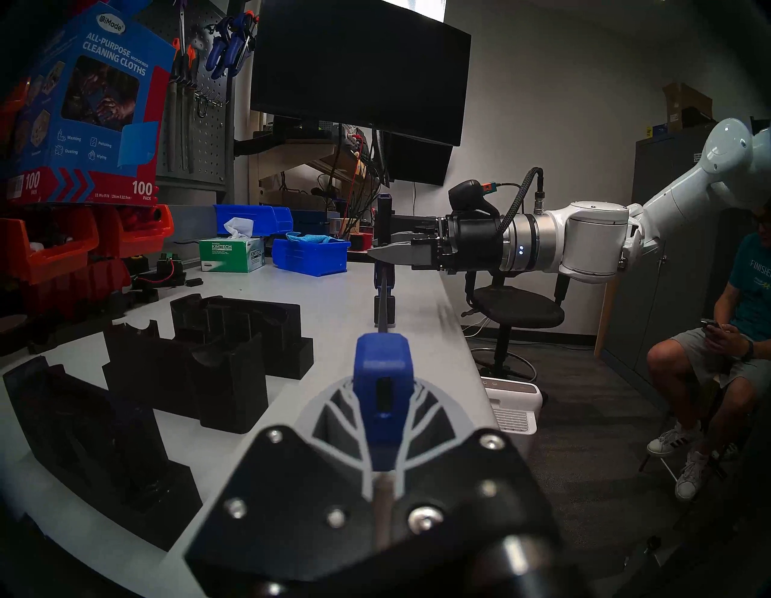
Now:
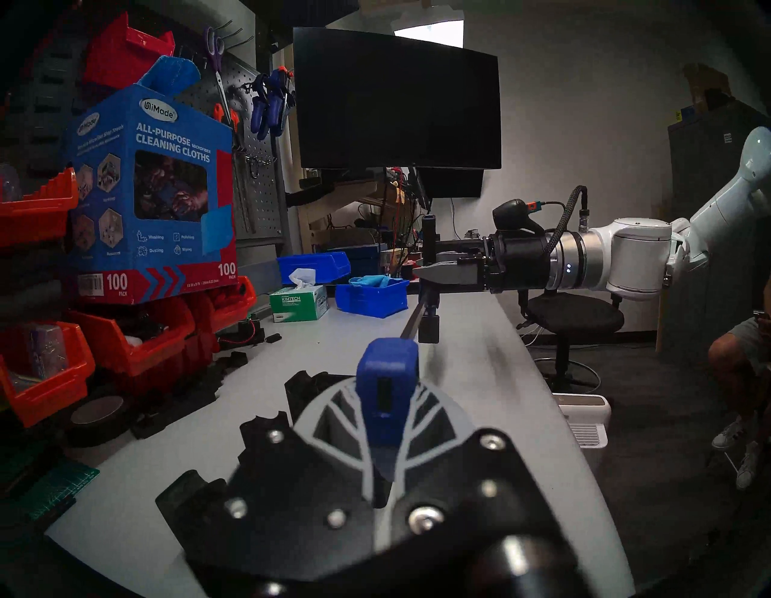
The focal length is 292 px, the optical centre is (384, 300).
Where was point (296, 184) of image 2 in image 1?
[249, 136]
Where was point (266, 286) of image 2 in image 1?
[199, 233]
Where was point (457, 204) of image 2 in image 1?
[420, 190]
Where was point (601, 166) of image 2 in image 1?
[563, 172]
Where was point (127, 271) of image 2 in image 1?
[41, 168]
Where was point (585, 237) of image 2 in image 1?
moved
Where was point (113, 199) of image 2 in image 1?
[48, 100]
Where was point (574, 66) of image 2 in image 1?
[553, 71]
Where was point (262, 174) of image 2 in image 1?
[211, 116]
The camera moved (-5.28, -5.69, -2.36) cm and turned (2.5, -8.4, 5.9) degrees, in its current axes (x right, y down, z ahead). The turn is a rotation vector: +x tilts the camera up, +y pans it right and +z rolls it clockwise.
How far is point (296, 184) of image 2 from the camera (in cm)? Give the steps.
In image 1: (249, 136)
Lens distortion: too large to triangulate
Depth by eye ~ 115.2 cm
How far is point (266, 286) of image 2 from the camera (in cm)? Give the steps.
In image 1: (199, 233)
Lens distortion: too large to triangulate
Depth by eye ~ 77.8 cm
